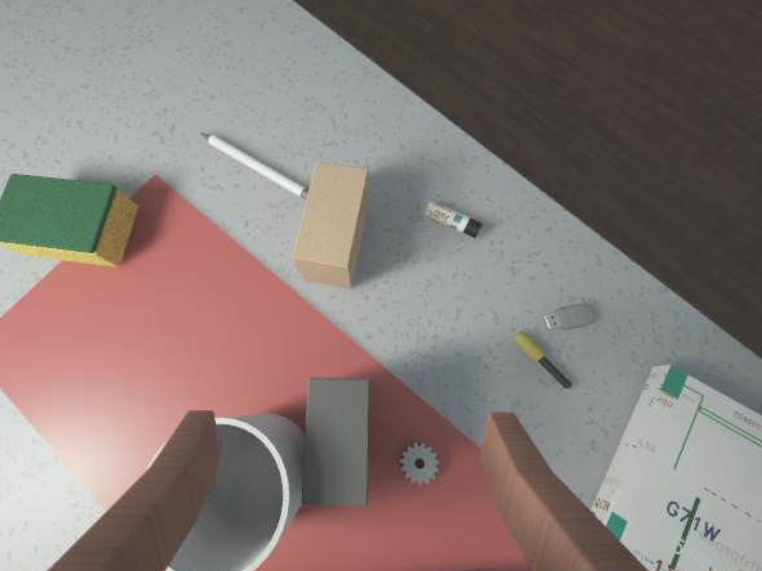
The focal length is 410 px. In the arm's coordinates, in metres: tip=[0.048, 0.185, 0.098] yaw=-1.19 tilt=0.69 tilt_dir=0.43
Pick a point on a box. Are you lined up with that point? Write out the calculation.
Box: pixel (337, 443)
Spot straight below the gripper: (358, 421)
Error right in the picture ≈ -0.012 m
Error up in the picture ≈ -0.011 m
Picture right, in the arm's axes = (cos(yaw), sin(yaw)) = (cos(-1.19), sin(-1.19)) = (0.372, -0.928)
Picture up, in the arm's axes = (-sin(yaw), cos(yaw)) = (0.928, 0.372)
Move = error right × picture right + error up × picture up = -0.012 × (0.372, -0.928) + (-0.011) × (0.928, 0.372) = (-0.015, 0.007) m
Goal = tip + move = (0.048, 0.185) + (-0.015, 0.007) = (0.033, 0.192) m
Length of the move = √((-0.015)² + 0.007²) = 0.017 m
Lined up (within 0.02 m)? 0.017 < 0.02, so yes
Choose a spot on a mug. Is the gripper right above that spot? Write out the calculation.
Mug: pixel (243, 500)
Spot straight below the gripper: (358, 421)
Error right in the picture ≈ -0.087 m
Error up in the picture ≈ -0.060 m
Picture right, in the arm's axes = (cos(yaw), sin(yaw)) = (cos(-1.19), sin(-1.19)) = (0.372, -0.928)
Picture up, in the arm's axes = (-sin(yaw), cos(yaw)) = (0.928, 0.372)
Move = error right × picture right + error up × picture up = -0.087 × (0.372, -0.928) + (-0.060) × (0.928, 0.372) = (-0.088, 0.058) m
Goal = tip + move = (0.048, 0.185) + (-0.088, 0.058) = (-0.040, 0.243) m
Length of the move = √((-0.088)² + 0.058²) = 0.105 m
Lined up (within 0.02 m)? 0.105 ≥ 0.02, so no
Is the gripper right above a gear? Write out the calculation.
Gear: pixel (425, 466)
Spot straight below the gripper: (358, 421)
Error right in the picture ≈ 0.048 m
Error up in the picture ≈ -0.033 m
Picture right, in the arm's axes = (cos(yaw), sin(yaw)) = (cos(-1.19), sin(-1.19)) = (0.372, -0.928)
Picture up, in the arm's axes = (-sin(yaw), cos(yaw)) = (0.928, 0.372)
Move = error right × picture right + error up × picture up = 0.048 × (0.372, -0.928) + (-0.033) × (0.928, 0.372) = (-0.013, -0.057) m
Goal = tip + move = (0.048, 0.185) + (-0.013, -0.057) = (0.035, 0.128) m
Length of the move = √((-0.013)² + (-0.057)²) = 0.058 m
Lined up (within 0.02 m)? 0.058 ≥ 0.02, so no
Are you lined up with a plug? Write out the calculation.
Plug: pixel (539, 356)
Spot straight below the gripper: (358, 421)
Error right in the picture ≈ 0.140 m
Error up in the picture ≈ 0.046 m
Picture right, in the arm's axes = (cos(yaw), sin(yaw)) = (cos(-1.19), sin(-1.19)) = (0.372, -0.928)
Picture up, in the arm's axes = (-sin(yaw), cos(yaw)) = (0.928, 0.372)
Move = error right × picture right + error up × picture up = 0.140 × (0.372, -0.928) + 0.046 × (0.928, 0.372) = (0.095, -0.113) m
Goal = tip + move = (0.048, 0.185) + (0.095, -0.113) = (0.143, 0.072) m
Length of the move = √(0.095² + (-0.113)²) = 0.148 m
Lined up (within 0.02 m)? 0.148 ≥ 0.02, so no
